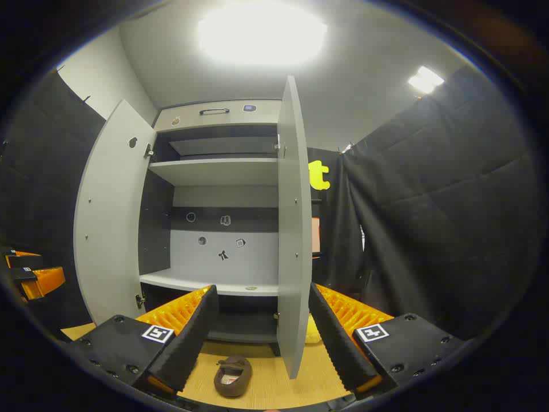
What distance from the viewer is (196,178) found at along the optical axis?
27.99 inches

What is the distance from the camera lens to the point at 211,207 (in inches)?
31.06

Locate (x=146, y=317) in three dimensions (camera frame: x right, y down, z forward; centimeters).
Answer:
(-7.5, 7.5, 6.8)

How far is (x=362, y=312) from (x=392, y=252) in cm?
101.0

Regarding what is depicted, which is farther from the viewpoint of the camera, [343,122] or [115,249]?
[343,122]

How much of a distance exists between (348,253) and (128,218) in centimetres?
126.4

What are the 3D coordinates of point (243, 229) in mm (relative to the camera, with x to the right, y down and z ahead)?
(-135, 117, 778)

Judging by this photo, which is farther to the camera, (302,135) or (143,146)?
(143,146)

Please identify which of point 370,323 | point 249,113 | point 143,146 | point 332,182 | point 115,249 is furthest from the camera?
point 332,182

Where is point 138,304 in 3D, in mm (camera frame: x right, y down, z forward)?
(-430, 359, 379)

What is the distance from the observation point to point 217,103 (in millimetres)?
627

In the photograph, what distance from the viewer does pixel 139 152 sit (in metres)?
0.465

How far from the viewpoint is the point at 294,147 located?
0.310 meters

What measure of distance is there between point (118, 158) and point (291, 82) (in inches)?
20.55

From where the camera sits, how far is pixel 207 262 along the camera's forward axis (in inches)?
28.76

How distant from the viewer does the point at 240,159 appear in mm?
578

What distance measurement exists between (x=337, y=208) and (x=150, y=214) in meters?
1.204

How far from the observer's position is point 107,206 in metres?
0.332

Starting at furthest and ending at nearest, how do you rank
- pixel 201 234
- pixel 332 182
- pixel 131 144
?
1. pixel 332 182
2. pixel 201 234
3. pixel 131 144

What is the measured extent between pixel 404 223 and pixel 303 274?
0.880 metres

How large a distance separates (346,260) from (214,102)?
1.313m

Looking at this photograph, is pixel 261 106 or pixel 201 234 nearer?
pixel 261 106

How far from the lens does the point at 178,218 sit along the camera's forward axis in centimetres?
76.4
